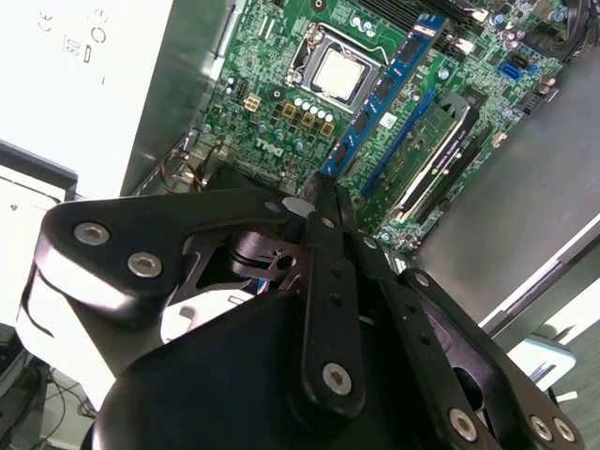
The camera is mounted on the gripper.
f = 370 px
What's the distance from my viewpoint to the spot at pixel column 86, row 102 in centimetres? 18.2 cm.
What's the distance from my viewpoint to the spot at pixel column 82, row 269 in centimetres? 6.6 cm.
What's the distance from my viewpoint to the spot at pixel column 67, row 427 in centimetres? 195.3 cm.
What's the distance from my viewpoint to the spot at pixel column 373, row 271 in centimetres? 11.1 cm.
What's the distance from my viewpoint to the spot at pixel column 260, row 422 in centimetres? 5.9 cm.
